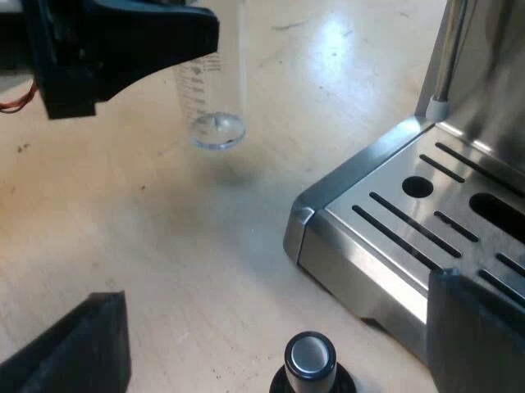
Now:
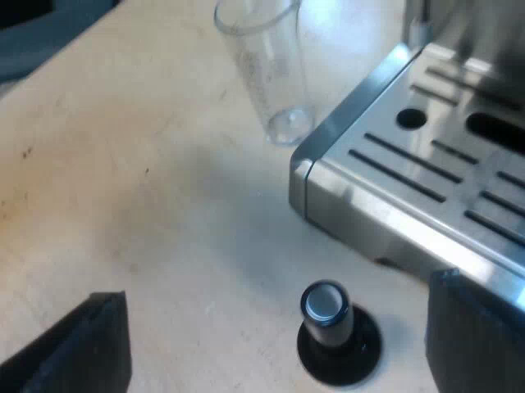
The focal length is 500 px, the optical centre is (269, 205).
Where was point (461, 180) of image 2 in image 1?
[460, 255]
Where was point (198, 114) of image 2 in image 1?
hidden
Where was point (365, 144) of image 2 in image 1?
[369, 203]
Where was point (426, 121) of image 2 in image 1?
[431, 192]
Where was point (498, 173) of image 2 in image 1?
[497, 255]
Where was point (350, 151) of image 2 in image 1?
[353, 207]
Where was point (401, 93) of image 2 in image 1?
[409, 161]
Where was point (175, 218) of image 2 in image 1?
[163, 240]
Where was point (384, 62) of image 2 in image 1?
[396, 129]
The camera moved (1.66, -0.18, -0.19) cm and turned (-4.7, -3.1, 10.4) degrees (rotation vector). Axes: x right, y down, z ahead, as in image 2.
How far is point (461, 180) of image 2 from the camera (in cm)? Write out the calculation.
In image 1: (460, 255)
Lens distortion: small
Without the rotation = (460, 255) rotated by (4.7, 3.1, -10.4) degrees = (493, 176)
Disparity in x = 493 - 461 = 32 px
Pixels from centre = 493 - 269 = 224 px
Depth = (focal length * move right - pixels from centre * move ahead) / disparity = (500 * 1.66 - 224 * (-0.19)) / 32 = (830 - (-42.56)) / 32 = 872.56 / 32 = 27.3 cm
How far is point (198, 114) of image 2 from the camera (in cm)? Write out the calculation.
In image 1: hidden, so can't triangulate
Depth by eye ≈ 44.5 cm
